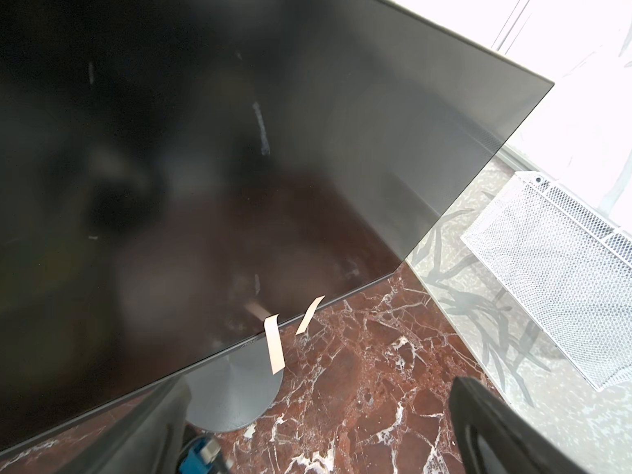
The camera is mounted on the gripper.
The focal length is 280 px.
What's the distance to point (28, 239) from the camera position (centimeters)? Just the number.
12
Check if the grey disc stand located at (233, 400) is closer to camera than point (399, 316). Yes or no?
yes
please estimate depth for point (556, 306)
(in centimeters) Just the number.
58
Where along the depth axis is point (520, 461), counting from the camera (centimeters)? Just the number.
6
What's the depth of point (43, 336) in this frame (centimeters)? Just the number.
16
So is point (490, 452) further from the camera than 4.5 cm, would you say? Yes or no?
yes
